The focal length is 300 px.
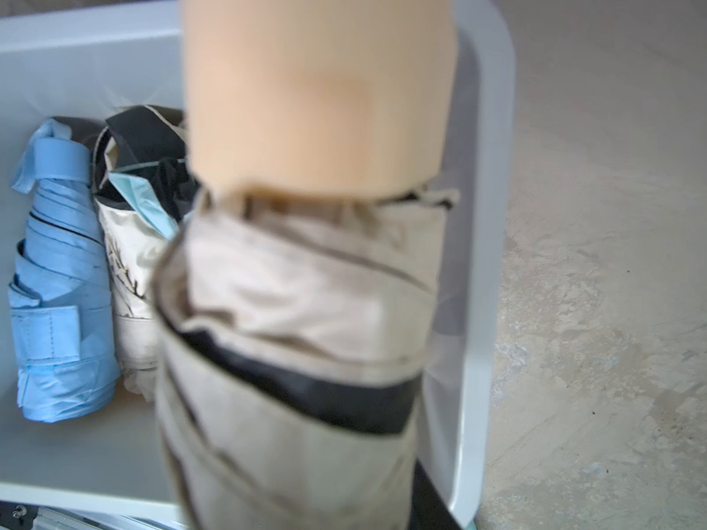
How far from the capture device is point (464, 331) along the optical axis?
0.124 metres

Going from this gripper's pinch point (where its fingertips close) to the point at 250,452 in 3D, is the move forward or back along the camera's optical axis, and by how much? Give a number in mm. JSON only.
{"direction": "back", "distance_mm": 41}

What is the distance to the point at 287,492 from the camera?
6.1cm

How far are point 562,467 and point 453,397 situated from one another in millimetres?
248

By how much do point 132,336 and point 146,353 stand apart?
0.014 metres

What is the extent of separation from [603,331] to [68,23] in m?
0.396

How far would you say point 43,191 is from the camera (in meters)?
0.157

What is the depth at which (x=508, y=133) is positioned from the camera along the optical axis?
112 mm

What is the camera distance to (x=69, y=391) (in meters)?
0.160

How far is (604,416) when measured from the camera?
0.931 feet

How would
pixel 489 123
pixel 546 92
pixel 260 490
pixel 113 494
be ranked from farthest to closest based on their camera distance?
1. pixel 546 92
2. pixel 113 494
3. pixel 489 123
4. pixel 260 490

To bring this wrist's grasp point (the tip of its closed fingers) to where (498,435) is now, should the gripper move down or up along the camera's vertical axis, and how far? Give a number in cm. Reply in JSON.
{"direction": "down", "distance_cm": 9.7}

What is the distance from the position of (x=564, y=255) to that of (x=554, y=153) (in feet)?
0.251

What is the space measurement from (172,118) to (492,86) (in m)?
0.173

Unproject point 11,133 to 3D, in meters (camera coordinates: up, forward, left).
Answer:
(0.076, 0.163, 0.211)

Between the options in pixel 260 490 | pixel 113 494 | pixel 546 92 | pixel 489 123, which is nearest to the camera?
pixel 260 490

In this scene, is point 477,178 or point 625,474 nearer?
point 477,178

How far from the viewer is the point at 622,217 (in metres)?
0.255

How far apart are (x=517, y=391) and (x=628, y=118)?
0.724 feet

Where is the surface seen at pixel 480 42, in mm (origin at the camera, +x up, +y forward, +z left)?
(73, 108, -44)

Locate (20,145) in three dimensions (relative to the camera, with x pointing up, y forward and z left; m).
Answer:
(0.071, 0.169, 0.211)

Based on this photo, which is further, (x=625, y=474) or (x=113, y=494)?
(x=625, y=474)

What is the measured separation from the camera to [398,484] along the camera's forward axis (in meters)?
0.066

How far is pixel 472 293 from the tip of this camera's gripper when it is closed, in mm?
71

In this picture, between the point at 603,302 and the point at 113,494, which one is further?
the point at 603,302

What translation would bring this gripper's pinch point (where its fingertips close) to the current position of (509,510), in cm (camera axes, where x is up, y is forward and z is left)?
(-17.1, 20.8, -15.7)

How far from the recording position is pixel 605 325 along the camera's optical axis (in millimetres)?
270
